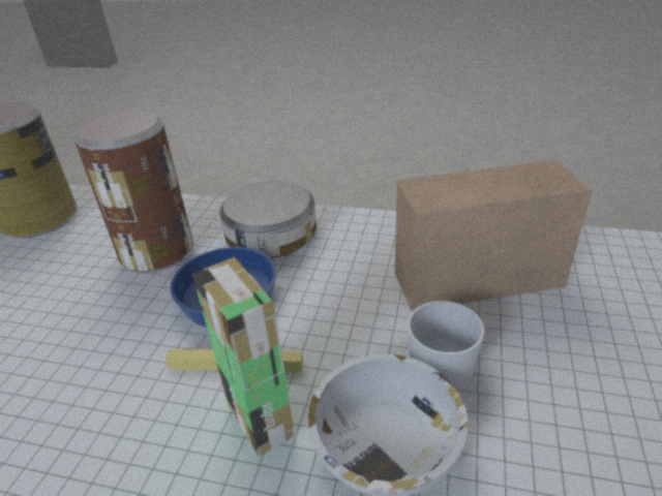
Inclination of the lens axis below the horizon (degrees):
36
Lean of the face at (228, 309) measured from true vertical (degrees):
89
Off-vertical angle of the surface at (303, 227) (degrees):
0
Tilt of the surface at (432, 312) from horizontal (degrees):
86
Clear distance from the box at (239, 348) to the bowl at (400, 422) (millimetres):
10
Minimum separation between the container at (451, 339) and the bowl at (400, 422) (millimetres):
5
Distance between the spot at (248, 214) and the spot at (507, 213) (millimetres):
213
